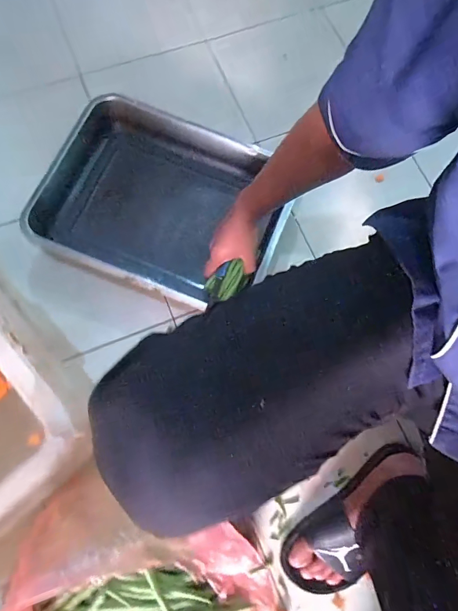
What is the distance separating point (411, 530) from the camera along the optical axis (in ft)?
1.568

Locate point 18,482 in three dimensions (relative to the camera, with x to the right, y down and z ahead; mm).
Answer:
(-228, 191, 412)

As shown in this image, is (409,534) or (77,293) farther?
(77,293)

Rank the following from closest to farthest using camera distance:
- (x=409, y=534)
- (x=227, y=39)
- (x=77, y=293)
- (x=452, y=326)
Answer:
(x=452, y=326), (x=409, y=534), (x=77, y=293), (x=227, y=39)

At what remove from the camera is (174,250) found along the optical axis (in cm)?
78.5

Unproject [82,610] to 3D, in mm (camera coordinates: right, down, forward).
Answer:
(-177, 368, 461)

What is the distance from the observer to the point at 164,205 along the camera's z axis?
0.806m

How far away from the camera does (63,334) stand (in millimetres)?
676

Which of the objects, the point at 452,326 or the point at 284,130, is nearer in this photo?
the point at 452,326

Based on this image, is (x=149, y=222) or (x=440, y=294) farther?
(x=149, y=222)

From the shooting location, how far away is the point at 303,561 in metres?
0.577

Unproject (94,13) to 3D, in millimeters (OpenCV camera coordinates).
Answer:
(-399, -865, 1128)

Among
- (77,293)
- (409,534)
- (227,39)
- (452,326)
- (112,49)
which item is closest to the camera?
(452,326)

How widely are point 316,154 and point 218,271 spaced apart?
0.871 ft

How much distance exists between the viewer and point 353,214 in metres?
0.768

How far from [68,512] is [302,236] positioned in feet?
1.935

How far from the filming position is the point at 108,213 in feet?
2.561

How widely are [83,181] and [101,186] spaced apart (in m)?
0.035

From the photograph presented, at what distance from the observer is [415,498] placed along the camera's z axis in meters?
0.508

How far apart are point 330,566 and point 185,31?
57.75 inches

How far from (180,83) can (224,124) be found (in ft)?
0.457

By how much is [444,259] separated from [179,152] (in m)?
0.629

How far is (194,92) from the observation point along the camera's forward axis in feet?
3.022
